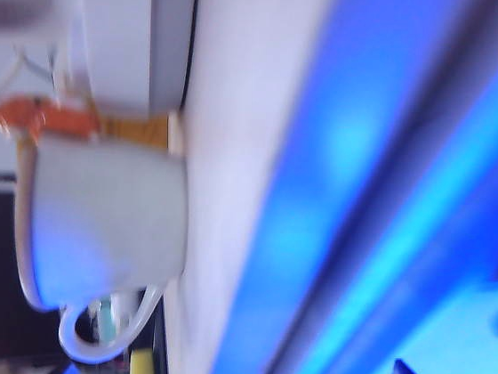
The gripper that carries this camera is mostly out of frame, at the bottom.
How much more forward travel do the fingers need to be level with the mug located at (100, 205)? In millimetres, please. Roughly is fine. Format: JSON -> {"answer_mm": 112}
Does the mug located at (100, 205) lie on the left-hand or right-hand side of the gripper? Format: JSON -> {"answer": "left"}
